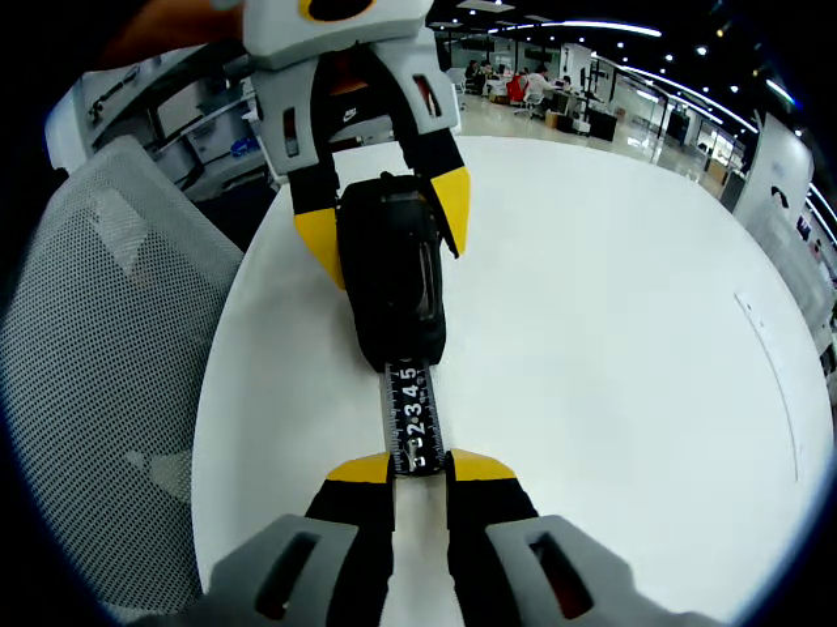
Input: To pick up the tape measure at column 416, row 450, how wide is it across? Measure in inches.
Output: 0.9
